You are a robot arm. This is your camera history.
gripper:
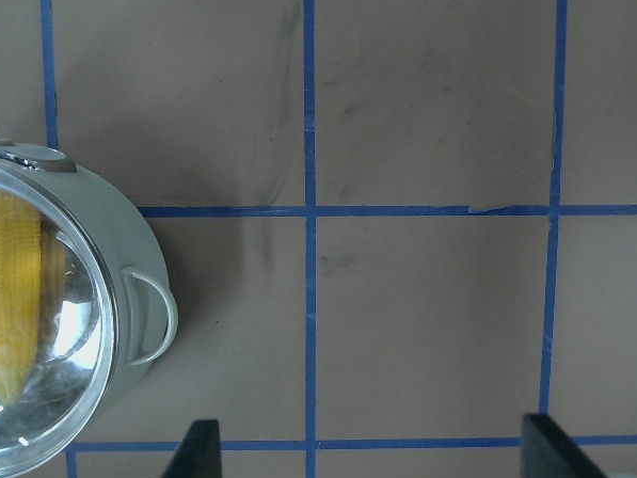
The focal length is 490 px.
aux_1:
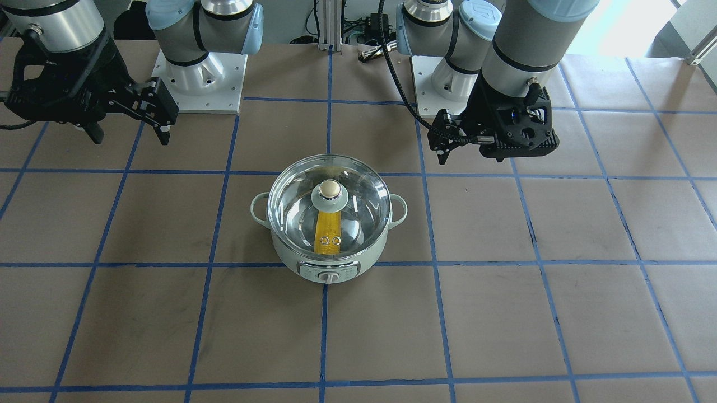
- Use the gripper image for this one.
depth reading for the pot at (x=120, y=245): 0.379 m
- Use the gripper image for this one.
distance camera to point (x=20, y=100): 0.467 m
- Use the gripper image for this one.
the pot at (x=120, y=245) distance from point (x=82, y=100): 0.175 m
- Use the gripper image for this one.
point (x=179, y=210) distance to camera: 0.476 m
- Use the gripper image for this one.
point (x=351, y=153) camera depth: 0.468 m
